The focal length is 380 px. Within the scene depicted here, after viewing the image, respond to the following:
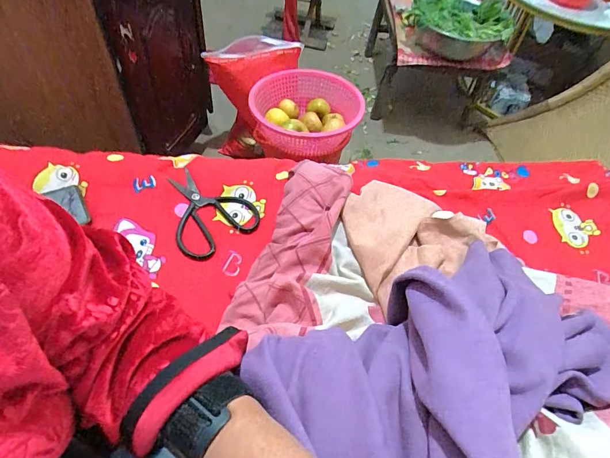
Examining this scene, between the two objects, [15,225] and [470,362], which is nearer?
[15,225]

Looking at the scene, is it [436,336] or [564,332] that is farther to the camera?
[564,332]

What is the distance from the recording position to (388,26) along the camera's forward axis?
1.662 m

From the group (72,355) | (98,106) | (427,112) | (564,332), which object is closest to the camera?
(72,355)

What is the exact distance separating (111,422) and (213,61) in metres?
1.125

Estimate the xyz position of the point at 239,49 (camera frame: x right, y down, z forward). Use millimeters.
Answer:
(-202, -557, 1187)

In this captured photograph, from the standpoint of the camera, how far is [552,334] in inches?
14.00

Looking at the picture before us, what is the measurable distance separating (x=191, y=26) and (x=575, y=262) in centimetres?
103.8

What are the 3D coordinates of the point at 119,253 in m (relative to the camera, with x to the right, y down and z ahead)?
(-0.132, 0.017, 0.272)

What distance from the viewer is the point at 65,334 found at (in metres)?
0.213

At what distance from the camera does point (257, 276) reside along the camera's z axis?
50.3 centimetres

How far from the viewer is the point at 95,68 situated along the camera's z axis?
0.909 meters

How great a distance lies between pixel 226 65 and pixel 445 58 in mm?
753

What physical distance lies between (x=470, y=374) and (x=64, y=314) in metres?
0.252

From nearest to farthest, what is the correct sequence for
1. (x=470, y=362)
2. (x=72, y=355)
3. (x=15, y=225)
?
(x=15, y=225)
(x=72, y=355)
(x=470, y=362)

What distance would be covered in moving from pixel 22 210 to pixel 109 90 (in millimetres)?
873

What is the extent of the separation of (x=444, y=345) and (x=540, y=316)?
14.9 cm

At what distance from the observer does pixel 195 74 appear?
1187 millimetres

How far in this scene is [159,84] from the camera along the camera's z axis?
1.183m

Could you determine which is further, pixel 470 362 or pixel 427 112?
pixel 427 112

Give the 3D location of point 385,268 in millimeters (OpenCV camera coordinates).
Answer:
(100, 49, 476)

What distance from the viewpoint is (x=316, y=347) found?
0.315m

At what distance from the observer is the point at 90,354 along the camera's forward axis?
231 millimetres
